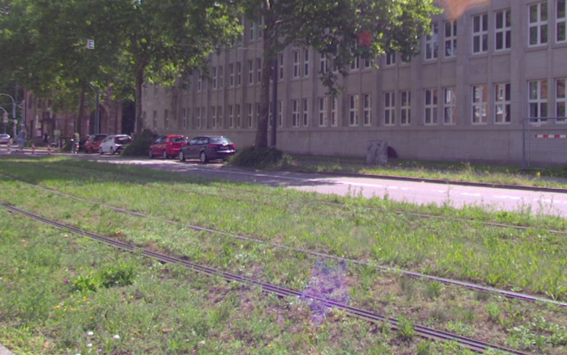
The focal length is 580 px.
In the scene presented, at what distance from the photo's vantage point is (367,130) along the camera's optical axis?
3515 centimetres

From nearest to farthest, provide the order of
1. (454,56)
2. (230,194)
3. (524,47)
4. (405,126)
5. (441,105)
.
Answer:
(230,194), (524,47), (454,56), (405,126), (441,105)

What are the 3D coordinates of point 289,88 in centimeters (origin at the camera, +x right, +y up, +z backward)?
(51, 639, -4273)

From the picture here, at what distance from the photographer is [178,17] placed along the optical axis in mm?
23366

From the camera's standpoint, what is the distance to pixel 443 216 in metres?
10.3

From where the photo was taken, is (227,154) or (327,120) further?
(327,120)

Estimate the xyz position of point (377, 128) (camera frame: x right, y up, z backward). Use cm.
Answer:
(561, 282, -3444)

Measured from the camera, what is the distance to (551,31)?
24.9m

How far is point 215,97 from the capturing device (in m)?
53.2

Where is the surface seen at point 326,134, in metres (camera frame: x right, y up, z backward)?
(2.92, 2.77, -38.52)

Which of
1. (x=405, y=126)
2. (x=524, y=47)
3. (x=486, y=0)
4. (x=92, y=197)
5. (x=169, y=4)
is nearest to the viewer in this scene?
(x=92, y=197)

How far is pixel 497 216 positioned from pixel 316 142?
97.1 feet

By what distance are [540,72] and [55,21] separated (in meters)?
29.0

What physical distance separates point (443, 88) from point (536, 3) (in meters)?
6.57

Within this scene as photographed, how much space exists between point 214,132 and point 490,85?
29.4 metres

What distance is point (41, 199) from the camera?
38.3 ft

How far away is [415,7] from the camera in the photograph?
2414 cm

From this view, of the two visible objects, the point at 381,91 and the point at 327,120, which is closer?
the point at 381,91

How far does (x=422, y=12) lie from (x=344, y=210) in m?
16.3

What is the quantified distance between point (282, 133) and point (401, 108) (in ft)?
38.7

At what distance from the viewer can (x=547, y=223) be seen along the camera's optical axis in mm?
9303

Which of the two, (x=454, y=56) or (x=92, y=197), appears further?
(x=454, y=56)

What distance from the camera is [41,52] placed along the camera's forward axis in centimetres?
4680
